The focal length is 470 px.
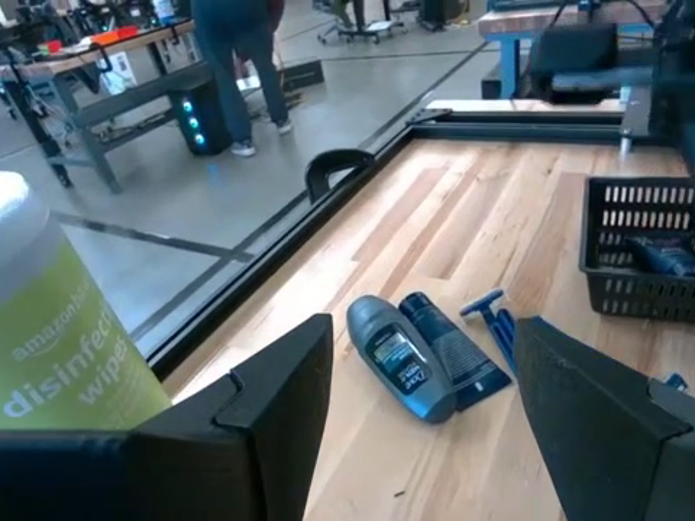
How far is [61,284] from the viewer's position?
0.720 ft

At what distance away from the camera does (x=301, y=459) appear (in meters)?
0.080

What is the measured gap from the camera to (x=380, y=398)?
1.115 feet

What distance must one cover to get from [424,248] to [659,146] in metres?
0.353

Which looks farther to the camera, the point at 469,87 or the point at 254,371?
the point at 469,87

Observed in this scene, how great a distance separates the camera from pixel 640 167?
53.5 centimetres

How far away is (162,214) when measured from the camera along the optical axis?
274.6 cm

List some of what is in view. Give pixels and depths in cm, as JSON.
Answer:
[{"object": "blue razor", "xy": [493, 319], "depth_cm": 37.0}]

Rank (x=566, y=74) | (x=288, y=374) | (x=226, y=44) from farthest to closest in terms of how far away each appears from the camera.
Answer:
1. (x=226, y=44)
2. (x=566, y=74)
3. (x=288, y=374)

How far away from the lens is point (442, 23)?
5.270m

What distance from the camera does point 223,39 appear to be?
9.979ft

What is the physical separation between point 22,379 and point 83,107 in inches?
136.72

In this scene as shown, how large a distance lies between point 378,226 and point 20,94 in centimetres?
370.9

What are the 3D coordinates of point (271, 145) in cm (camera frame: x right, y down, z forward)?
(-52.5, -81.0, 335.4)

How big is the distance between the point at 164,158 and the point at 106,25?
98.3 centimetres

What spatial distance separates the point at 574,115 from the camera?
2.156 ft

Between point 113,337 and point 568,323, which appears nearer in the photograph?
point 113,337

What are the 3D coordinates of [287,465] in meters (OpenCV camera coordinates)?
(-0.009, 0.031, 0.072)
